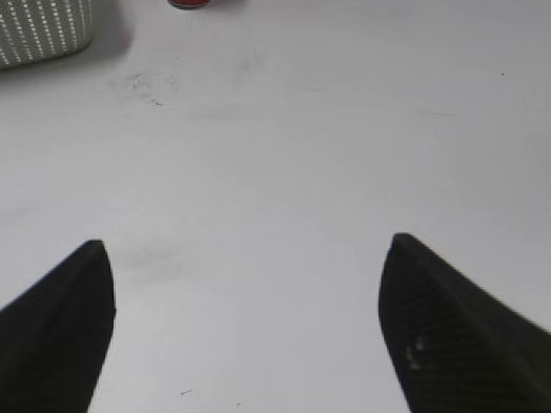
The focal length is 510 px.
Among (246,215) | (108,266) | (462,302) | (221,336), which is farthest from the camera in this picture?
(246,215)

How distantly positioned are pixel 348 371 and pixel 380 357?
2.1 centimetres

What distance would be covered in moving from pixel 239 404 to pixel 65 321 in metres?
0.228

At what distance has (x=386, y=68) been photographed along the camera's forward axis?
479 mm

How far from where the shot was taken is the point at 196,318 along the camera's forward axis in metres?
0.329

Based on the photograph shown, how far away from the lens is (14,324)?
82 millimetres

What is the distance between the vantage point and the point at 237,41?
1.636 feet

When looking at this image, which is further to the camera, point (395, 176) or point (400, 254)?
point (395, 176)

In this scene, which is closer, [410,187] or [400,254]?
[400,254]

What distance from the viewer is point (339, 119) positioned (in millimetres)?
438

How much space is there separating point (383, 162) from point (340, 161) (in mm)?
34

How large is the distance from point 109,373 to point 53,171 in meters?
0.171

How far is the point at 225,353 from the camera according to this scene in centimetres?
31.7

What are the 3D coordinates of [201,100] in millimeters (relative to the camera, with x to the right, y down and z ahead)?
(-65, -94, 448)

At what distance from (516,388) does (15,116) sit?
1.483ft

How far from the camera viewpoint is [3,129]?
1.383 feet

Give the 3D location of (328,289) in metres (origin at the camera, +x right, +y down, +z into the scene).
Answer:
(0.035, 0.054, 0.343)

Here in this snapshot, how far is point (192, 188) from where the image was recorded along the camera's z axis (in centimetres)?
39.0

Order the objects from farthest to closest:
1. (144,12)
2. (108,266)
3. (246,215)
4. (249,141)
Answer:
(144,12), (249,141), (246,215), (108,266)

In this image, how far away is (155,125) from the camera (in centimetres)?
42.8

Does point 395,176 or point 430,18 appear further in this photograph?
point 430,18

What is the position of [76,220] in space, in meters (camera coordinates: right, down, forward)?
(-0.144, 0.010, 0.370)

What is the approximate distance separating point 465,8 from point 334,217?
30.9cm
